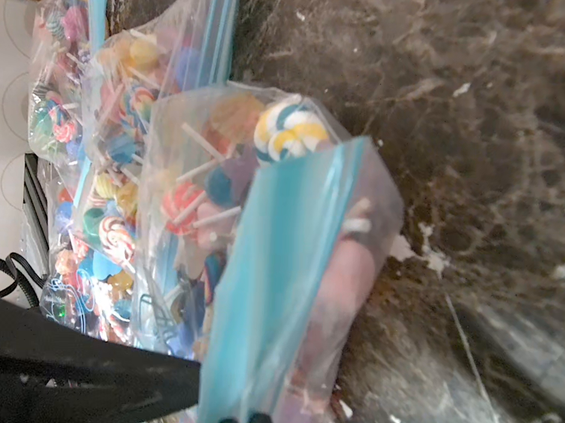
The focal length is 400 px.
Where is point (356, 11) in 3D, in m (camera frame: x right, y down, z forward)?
(0.023, -0.060, 0.131)

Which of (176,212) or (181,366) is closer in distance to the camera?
(181,366)

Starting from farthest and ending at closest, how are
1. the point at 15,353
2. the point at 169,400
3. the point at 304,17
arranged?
the point at 304,17 > the point at 169,400 > the point at 15,353

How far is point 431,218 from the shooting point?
117 mm

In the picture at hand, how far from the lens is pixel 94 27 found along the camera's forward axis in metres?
0.248

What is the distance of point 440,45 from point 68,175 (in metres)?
0.262

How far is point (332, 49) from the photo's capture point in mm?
140

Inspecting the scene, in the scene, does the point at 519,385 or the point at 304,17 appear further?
the point at 304,17

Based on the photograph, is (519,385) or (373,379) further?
(373,379)

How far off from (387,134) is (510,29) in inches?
1.49

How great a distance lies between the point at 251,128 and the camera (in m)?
0.135

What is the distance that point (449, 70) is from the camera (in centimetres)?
11.1

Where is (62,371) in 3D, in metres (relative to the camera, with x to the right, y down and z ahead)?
(-0.060, 0.040, 0.103)

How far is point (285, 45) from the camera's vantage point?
0.511 ft

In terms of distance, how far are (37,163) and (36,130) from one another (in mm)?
258

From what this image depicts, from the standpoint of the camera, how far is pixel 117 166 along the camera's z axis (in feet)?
0.703

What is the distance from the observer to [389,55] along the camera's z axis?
0.124 metres

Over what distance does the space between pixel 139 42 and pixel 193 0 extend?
4.8cm

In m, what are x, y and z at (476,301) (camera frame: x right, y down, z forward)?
(0.049, 0.021, 0.109)

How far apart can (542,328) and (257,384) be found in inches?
2.62

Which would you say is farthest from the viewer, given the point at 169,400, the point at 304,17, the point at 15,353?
the point at 304,17

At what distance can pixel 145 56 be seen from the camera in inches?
7.67

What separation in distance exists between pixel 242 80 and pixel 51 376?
128mm
